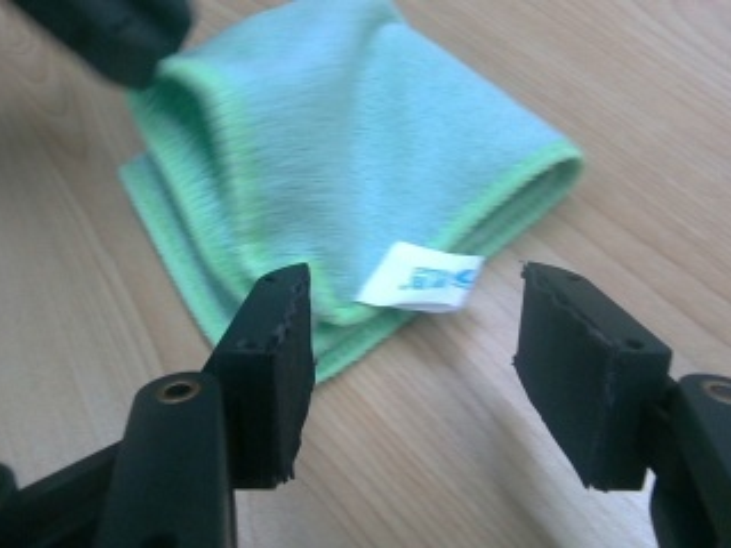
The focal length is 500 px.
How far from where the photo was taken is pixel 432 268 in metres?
0.143

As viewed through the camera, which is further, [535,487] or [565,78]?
[565,78]

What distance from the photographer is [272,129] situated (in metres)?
0.151

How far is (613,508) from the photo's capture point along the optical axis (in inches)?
4.76

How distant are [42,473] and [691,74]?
26.2 cm

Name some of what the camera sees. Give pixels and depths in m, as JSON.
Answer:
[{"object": "cloth", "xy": [348, 138], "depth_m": 0.163}]

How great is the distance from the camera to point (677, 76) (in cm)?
18.2

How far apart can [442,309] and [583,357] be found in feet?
0.206

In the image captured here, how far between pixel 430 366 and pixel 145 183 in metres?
0.139

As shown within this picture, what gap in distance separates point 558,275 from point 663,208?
0.288ft

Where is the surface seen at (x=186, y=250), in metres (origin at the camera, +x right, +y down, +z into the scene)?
(-0.066, -0.009, 0.185)

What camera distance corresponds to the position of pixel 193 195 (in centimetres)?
16.4

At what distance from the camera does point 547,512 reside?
123 millimetres

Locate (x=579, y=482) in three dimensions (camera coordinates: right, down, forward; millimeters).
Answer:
(54, 53, 125)

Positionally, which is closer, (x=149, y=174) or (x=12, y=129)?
(x=149, y=174)

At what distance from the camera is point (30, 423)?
0.167 meters

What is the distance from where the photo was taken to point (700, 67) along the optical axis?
0.181m

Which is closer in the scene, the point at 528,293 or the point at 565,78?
the point at 528,293
